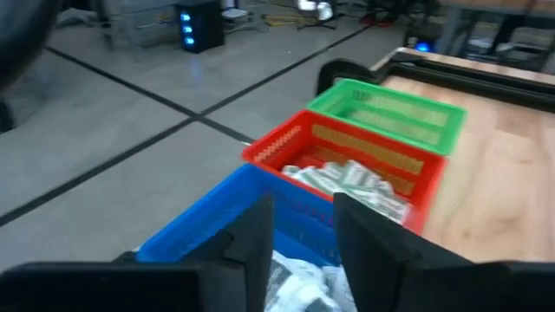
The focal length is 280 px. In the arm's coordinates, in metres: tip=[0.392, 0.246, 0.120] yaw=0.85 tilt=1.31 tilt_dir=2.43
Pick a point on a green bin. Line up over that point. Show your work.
Green bin: pixel (421, 121)
Where the gripper would land: below the image
Error right in the image ≈ 0.162 m
Error up in the image ≈ 0.234 m
Image right, in the arm's axes = (cos(yaw), sin(yaw)) = (cos(0.85), sin(0.85)) = (0.660, 0.751)
Image up, in the arm's axes = (-sin(yaw), cos(yaw)) = (-0.751, 0.660)
Move = error right · image right + error up · image up = 0.162 · (0.660, 0.751) + 0.234 · (-0.751, 0.660) = (-0.069, 0.276) m
New position = tip + move = (0.392, 0.246) + (-0.069, 0.276) = (0.323, 0.522) m
Length of the move = √((-0.069)² + 0.276²) = 0.284 m
Lined up before the move (within 0.02 m)? 0.284 ≥ 0.02, so no
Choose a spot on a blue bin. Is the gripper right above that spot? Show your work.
Blue bin: pixel (303, 229)
Where the gripper would land: below the image
Error right in the image ≈ 0.006 m
Error up in the image ≈ 0.080 m
Image right, in the arm's axes = (cos(yaw), sin(yaw)) = (cos(0.85), sin(0.85)) = (0.660, 0.751)
Image up, in the arm's axes = (-sin(yaw), cos(yaw)) = (-0.751, 0.660)
Move = error right · image right + error up · image up = 0.006 · (0.660, 0.751) + 0.080 · (-0.751, 0.660) = (-0.056, 0.057) m
New position = tip + move = (0.392, 0.246) + (-0.056, 0.057) = (0.336, 0.303) m
Length of the move = √((-0.056)² + 0.057²) = 0.080 m
Lined up (within 0.02 m)? 0.080 ≥ 0.02, so no
